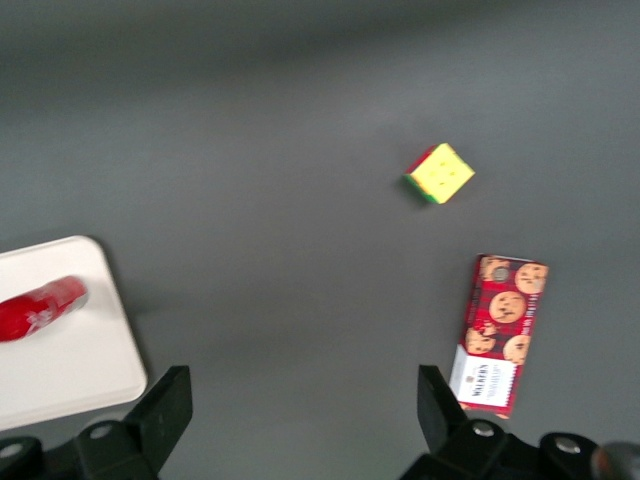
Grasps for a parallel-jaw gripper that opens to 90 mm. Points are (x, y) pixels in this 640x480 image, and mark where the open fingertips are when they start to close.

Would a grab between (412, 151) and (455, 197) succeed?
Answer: Yes

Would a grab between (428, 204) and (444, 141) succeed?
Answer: Yes

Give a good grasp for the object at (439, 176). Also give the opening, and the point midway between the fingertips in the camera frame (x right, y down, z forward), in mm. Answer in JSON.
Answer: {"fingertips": [[416, 146], [454, 198]], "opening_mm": 89, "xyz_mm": [150, -91, 520]}

